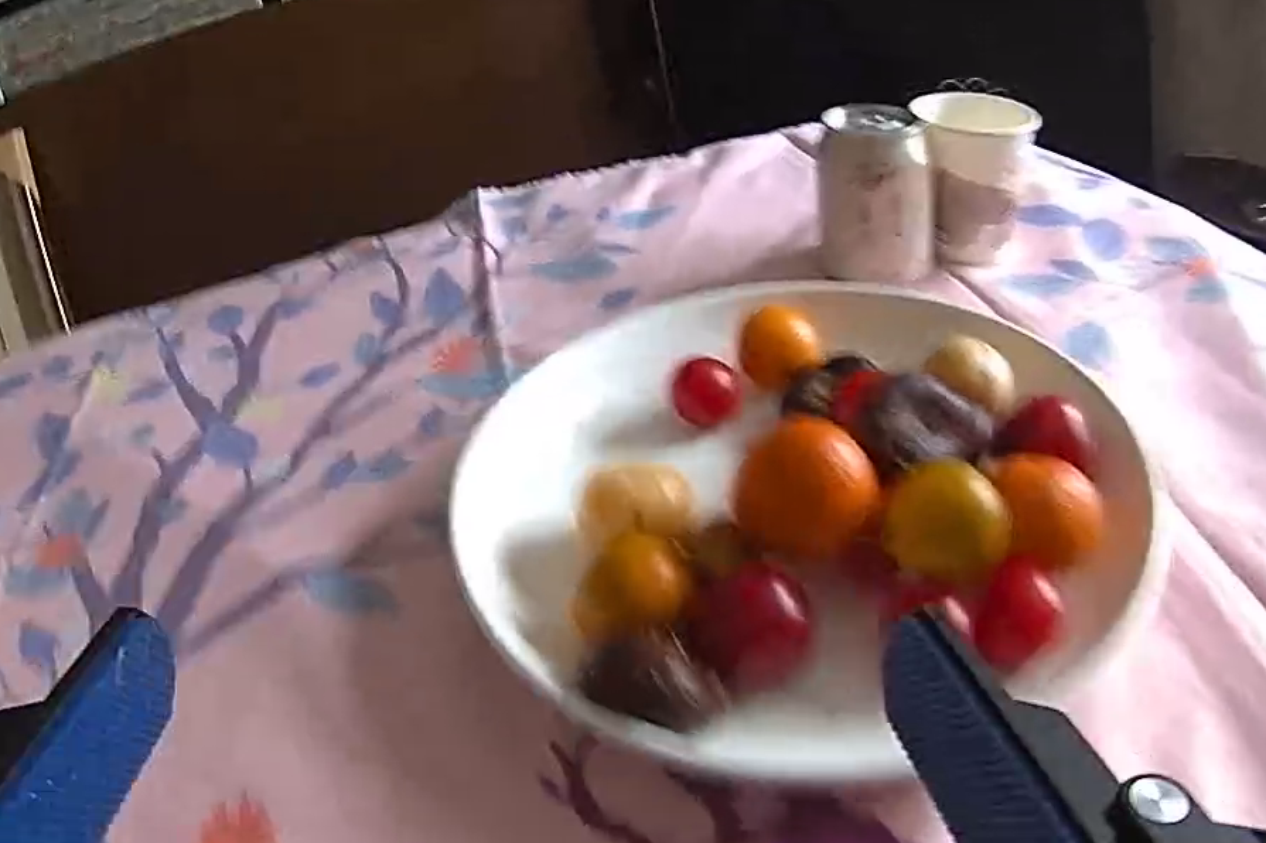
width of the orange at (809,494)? A gripper closing on the orange at (809,494) needs an opening of about 4.4 cm.
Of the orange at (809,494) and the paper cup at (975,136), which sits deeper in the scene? Comparing the paper cup at (975,136) and the orange at (809,494), the more distant object is the paper cup.
